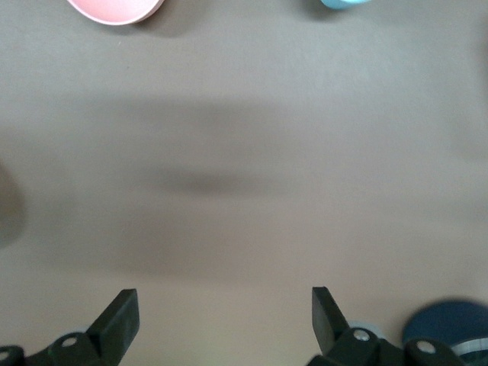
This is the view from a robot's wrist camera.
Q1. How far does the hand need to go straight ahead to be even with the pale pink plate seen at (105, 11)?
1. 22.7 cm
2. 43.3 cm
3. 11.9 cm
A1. 1

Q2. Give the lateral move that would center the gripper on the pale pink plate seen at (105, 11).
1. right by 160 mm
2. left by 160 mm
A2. 2

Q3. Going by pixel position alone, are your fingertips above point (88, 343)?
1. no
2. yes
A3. 2

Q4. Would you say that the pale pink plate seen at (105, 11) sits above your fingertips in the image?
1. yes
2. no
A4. 1

